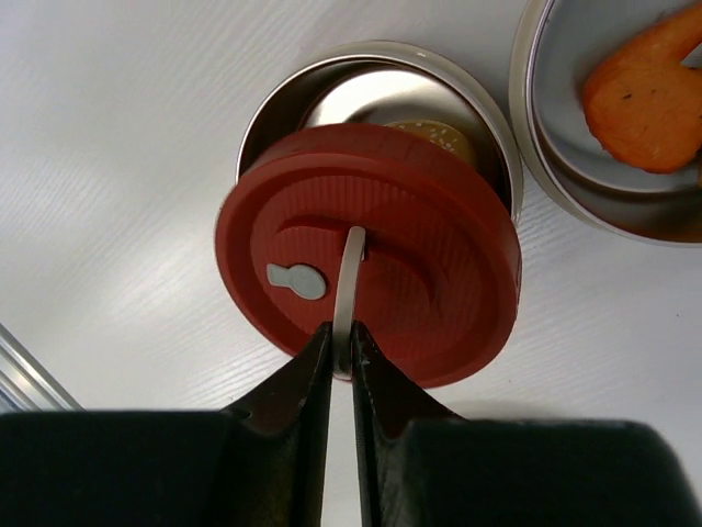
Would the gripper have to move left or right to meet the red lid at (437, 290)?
Right for the red lid at (437, 290).

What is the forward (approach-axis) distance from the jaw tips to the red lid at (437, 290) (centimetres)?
About 0.5 centimetres along the axis.

